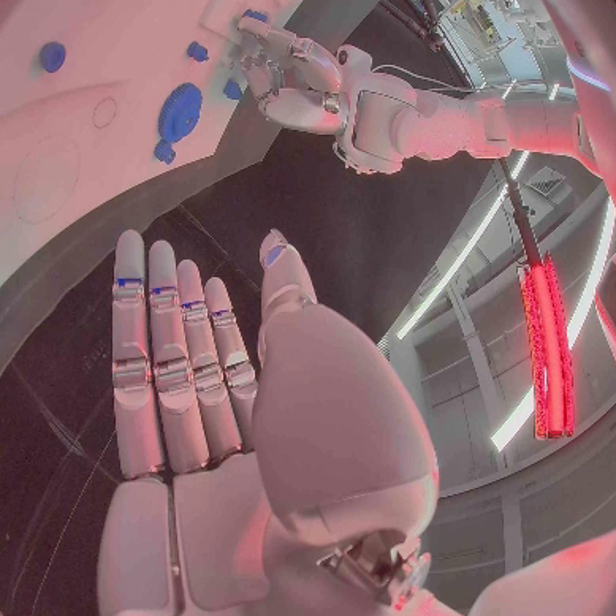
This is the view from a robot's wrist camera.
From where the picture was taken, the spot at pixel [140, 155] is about 16.4 cm away.
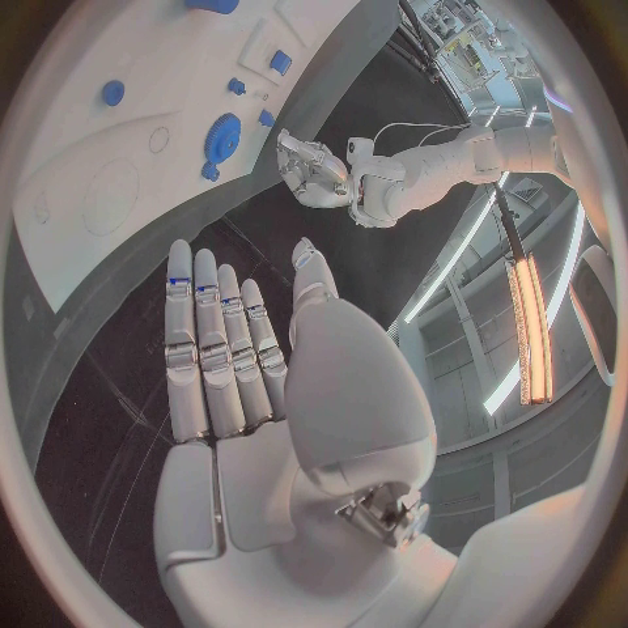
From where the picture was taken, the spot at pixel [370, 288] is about 114.0 cm away.
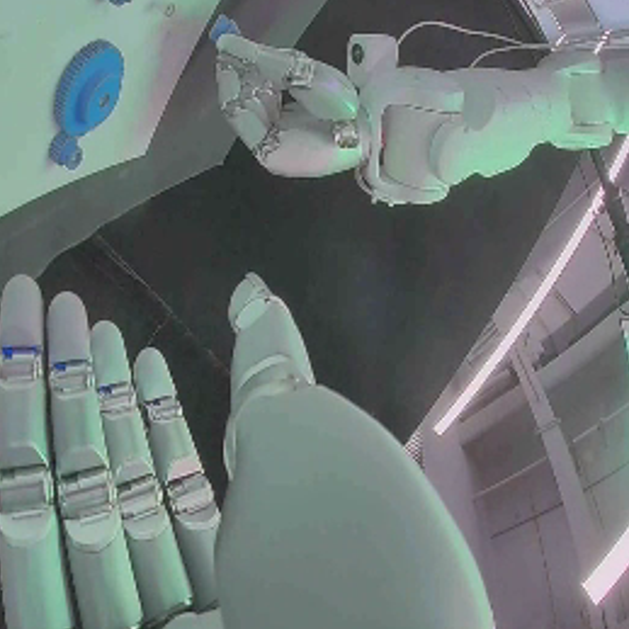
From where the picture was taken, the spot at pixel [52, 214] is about 23.8 cm away.
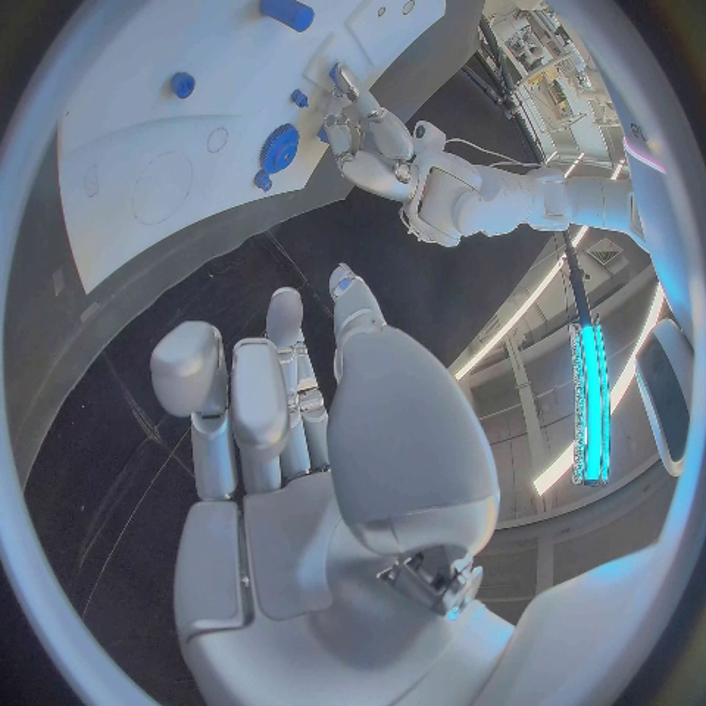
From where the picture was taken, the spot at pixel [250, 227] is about 30.9 cm away.
